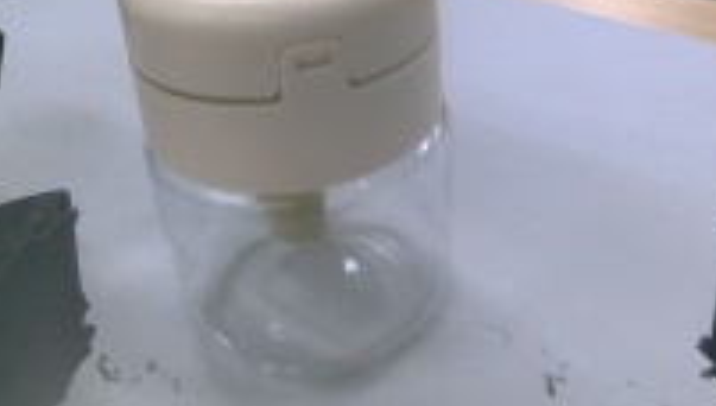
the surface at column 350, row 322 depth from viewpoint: 21.7cm
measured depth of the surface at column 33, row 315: 7.9cm
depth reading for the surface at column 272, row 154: 17.6cm
